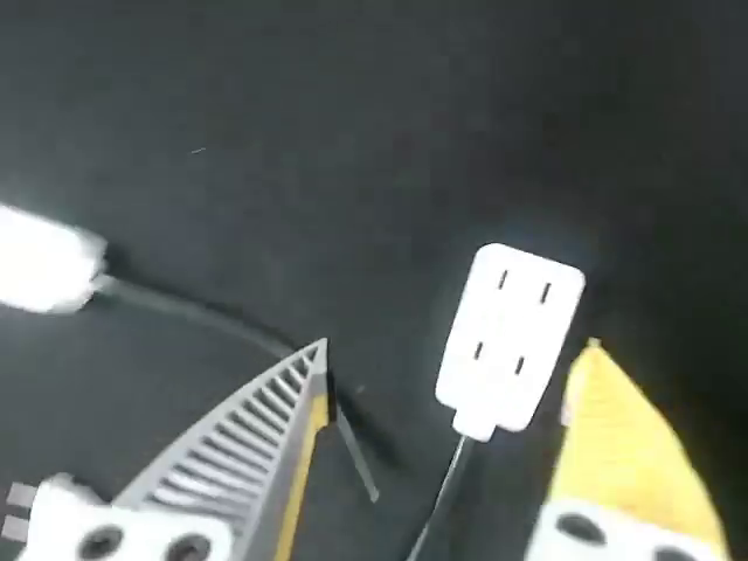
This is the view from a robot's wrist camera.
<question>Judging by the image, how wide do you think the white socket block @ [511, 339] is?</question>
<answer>The true width of the white socket block @ [511, 339] is 3.3 cm.</answer>
